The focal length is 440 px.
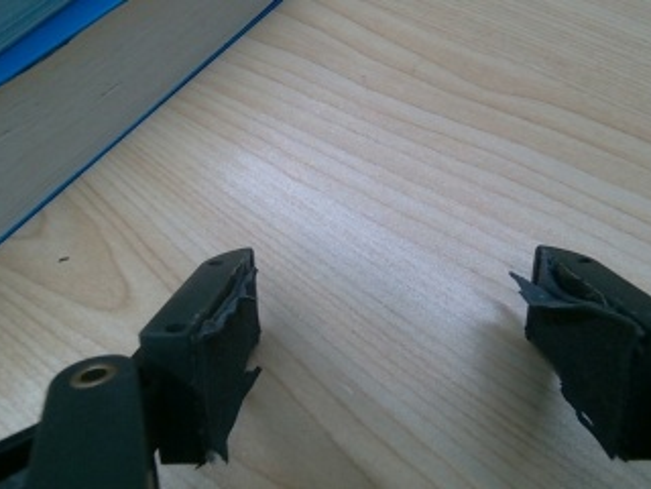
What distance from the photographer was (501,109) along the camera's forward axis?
143 millimetres

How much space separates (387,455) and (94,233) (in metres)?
0.10

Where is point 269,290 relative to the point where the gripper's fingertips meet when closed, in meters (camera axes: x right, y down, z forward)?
(-0.031, 0.005, 0.003)

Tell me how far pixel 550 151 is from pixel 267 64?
0.330 feet

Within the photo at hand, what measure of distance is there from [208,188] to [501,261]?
3.36 inches

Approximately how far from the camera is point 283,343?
10.7 centimetres

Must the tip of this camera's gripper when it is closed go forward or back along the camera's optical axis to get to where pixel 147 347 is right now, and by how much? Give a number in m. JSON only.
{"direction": "back", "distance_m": 0.048}

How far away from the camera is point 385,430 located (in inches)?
3.75

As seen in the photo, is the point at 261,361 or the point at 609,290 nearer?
the point at 609,290

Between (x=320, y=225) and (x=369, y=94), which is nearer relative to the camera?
(x=320, y=225)

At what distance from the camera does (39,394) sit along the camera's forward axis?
104mm

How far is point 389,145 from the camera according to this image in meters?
0.14

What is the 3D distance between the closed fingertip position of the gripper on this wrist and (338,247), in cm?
1.6

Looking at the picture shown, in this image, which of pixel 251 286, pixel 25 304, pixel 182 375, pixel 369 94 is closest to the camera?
pixel 182 375

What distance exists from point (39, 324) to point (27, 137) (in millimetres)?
48

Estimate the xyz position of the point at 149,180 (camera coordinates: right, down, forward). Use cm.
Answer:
(-5.2, -1.9, 13.5)

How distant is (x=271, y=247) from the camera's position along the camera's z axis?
12.1 cm

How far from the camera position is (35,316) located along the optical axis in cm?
11.4

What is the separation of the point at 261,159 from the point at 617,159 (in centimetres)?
11.0

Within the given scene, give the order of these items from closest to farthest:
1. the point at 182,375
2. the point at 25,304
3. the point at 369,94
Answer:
the point at 182,375 → the point at 25,304 → the point at 369,94

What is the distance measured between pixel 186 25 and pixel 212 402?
0.12 m

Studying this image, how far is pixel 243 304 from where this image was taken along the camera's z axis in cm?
8.1

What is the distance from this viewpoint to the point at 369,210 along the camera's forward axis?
4.93 inches

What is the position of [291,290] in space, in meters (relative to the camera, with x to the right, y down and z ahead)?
(-0.008, 0.012, 0.114)

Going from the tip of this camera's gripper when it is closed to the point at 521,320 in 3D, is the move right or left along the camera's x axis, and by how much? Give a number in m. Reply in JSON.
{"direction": "right", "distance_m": 0.032}

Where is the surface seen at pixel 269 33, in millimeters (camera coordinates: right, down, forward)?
(-21, -80, 168)
